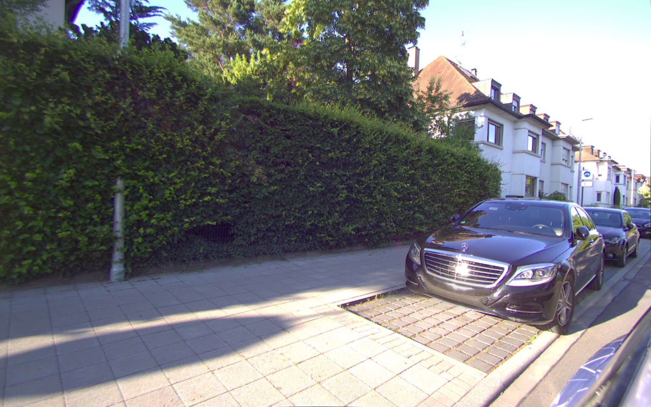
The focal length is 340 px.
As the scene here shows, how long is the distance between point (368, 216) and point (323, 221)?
1454 mm

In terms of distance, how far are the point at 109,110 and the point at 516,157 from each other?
80.8 feet

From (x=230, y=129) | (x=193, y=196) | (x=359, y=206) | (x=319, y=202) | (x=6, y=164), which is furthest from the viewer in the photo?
(x=359, y=206)

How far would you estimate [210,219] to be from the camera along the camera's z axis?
5.37 metres

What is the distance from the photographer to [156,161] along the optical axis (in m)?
4.93

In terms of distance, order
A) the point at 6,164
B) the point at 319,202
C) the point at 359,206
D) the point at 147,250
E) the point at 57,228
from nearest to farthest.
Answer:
1. the point at 6,164
2. the point at 57,228
3. the point at 147,250
4. the point at 319,202
5. the point at 359,206

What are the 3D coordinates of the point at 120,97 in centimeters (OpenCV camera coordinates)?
(-272, -133, 456)

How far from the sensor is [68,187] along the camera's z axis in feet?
14.1

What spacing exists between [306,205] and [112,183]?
3372mm

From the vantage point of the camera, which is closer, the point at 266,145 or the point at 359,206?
the point at 266,145

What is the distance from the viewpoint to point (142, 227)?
16.0 feet

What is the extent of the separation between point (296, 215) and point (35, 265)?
157 inches

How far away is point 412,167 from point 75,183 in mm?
7317

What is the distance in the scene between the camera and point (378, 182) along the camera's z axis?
8.13m

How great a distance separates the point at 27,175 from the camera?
3.93 meters

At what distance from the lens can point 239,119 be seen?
21.7 feet

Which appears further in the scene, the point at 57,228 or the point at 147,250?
the point at 147,250

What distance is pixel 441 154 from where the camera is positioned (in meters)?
10.1

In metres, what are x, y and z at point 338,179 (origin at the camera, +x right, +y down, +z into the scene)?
(0.36, -0.42, 7.14)

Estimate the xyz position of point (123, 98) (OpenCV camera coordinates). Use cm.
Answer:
(-269, -133, 458)

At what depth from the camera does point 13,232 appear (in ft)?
13.0

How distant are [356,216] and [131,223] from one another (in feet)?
15.3

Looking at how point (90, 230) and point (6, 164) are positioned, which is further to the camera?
point (90, 230)
